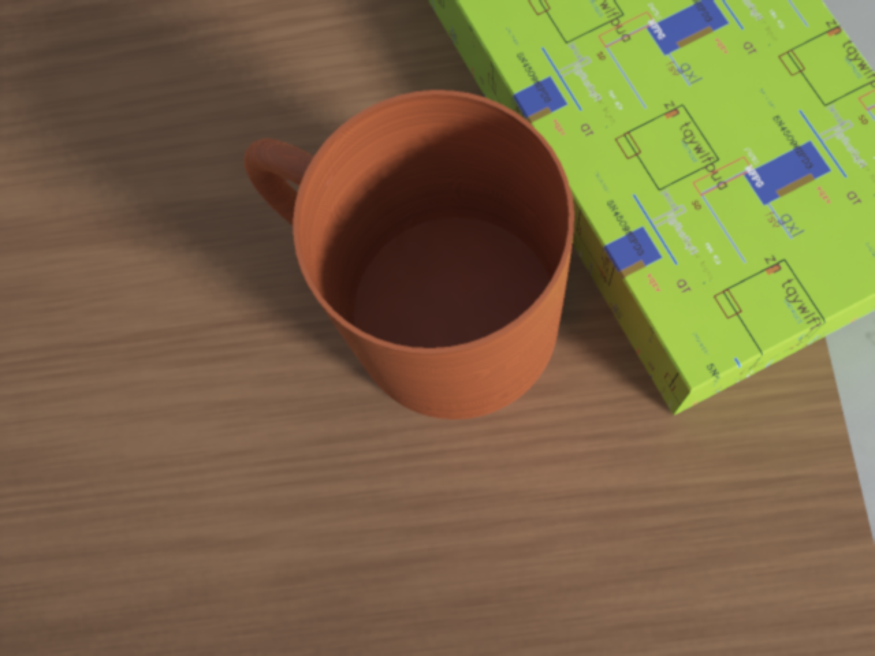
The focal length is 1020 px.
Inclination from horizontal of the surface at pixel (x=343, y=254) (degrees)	89°
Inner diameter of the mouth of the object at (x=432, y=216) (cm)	7.5cm
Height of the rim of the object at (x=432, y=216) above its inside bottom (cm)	9.1cm
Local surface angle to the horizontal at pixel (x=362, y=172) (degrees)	90°
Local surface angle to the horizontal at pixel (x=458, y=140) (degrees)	90°
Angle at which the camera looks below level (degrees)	74°
